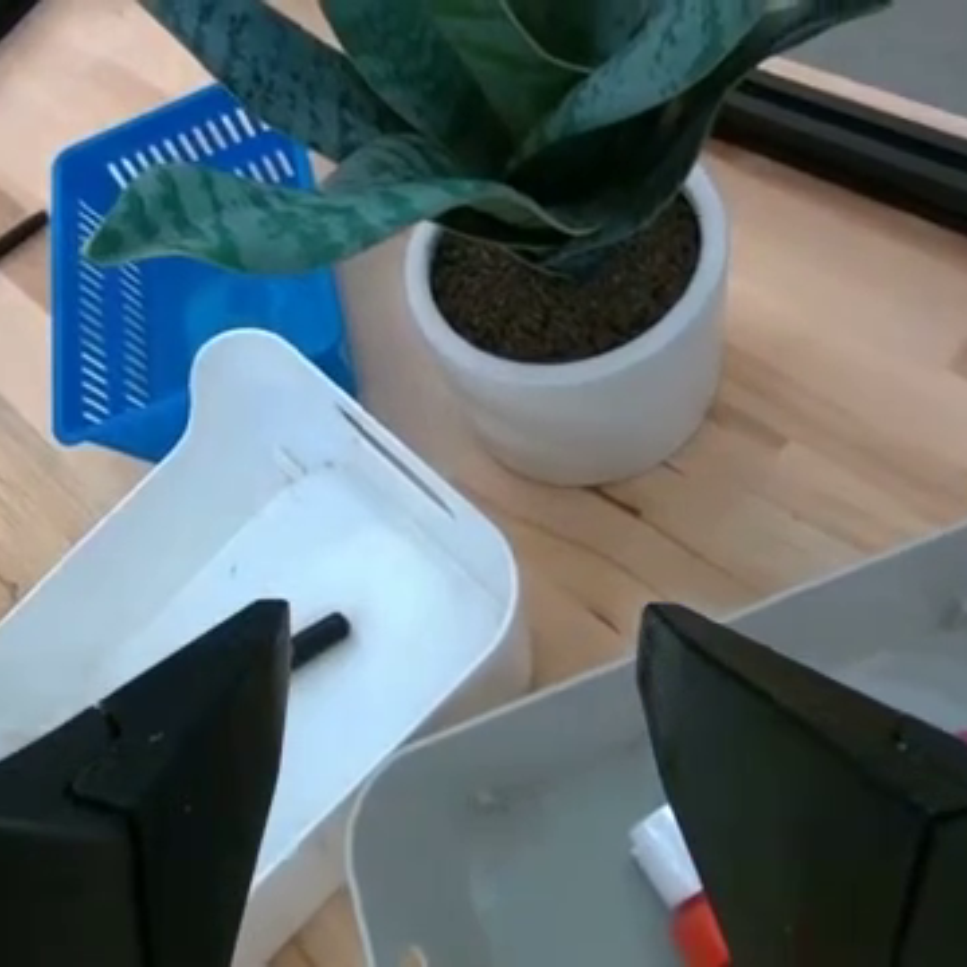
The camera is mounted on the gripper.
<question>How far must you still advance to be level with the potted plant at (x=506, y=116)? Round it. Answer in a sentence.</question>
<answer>Depth-wise, along the approach, the potted plant at (x=506, y=116) lies in front of the fingers by 12 centimetres.</answer>
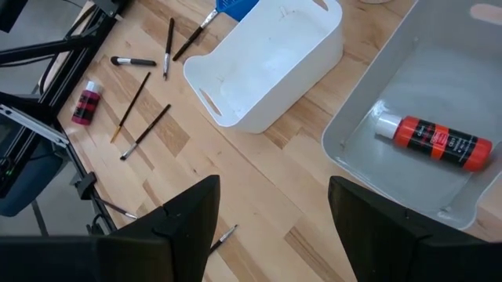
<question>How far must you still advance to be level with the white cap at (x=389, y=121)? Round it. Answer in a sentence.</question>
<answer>Depth-wise, along the approach, the white cap at (x=389, y=121) lies in front of the fingers by 18 centimetres.</answer>
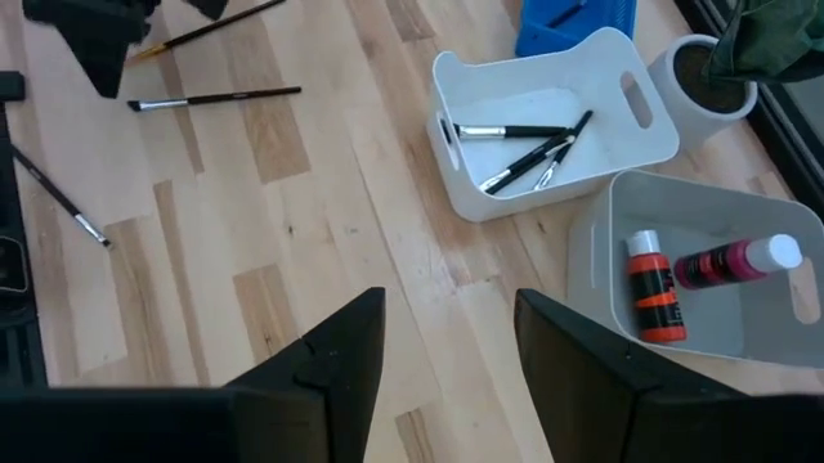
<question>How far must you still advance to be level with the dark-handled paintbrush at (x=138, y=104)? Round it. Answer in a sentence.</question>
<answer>Depth-wise, along the approach, the dark-handled paintbrush at (x=138, y=104) lies in front of the fingers by 30 centimetres.</answer>
